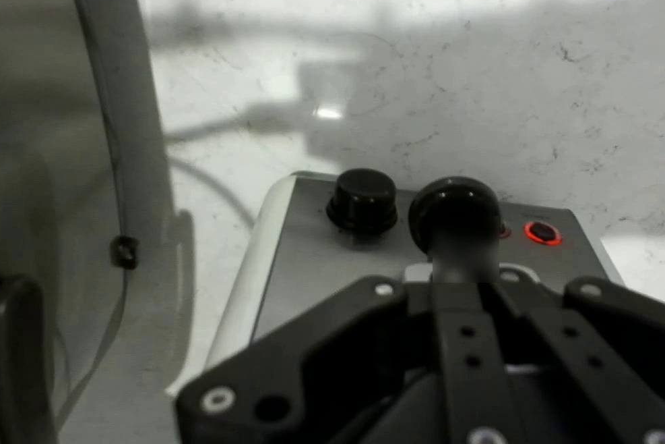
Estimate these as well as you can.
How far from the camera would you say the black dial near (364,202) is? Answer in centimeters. 19.0cm
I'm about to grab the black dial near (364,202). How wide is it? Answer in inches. 1.1in
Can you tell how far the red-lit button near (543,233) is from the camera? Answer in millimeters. 210mm
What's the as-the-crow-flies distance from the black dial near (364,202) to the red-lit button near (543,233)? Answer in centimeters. 8.0cm
